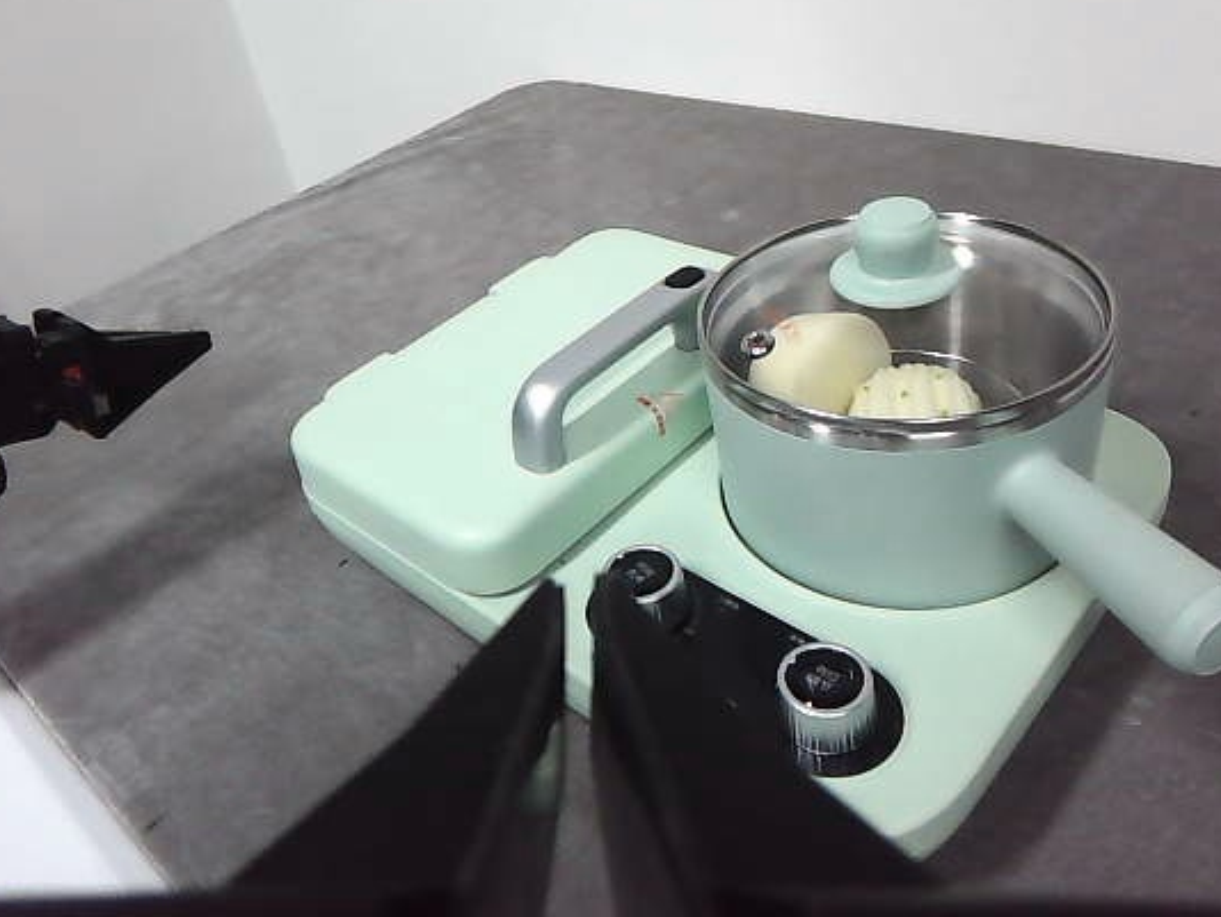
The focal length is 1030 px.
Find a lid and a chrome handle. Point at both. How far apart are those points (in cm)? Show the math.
Lid: at (975, 298), depth ~ 42.0 cm
Chrome handle: at (671, 305), depth ~ 47.8 cm
Difference across the image ~ 11.8 cm
Depth difference = 47.8 - 42.0 = 5.8 cm
Straight-line distance = sqrt(difference across the image**2 + depth difference**2) = sqrt(11.8**2 + 5.8**2) = 13.1 cm
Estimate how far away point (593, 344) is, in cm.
46.1
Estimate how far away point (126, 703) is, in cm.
50.9
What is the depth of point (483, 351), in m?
0.548
